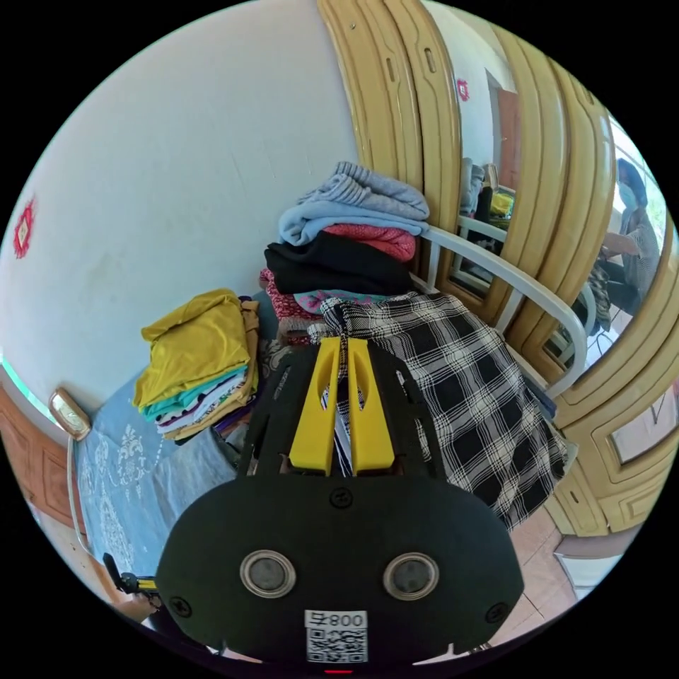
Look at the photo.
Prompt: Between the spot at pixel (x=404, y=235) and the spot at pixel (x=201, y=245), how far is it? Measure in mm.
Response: About 689 mm

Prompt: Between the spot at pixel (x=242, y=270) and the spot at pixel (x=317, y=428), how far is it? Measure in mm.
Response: About 818 mm

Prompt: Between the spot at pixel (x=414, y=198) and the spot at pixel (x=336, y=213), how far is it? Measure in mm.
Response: About 205 mm

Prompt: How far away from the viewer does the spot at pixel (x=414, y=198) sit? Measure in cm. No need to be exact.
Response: About 38 cm

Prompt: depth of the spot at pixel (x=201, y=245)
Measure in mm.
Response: About 571 mm

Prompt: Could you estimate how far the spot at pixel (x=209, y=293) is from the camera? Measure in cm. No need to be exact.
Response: About 52 cm

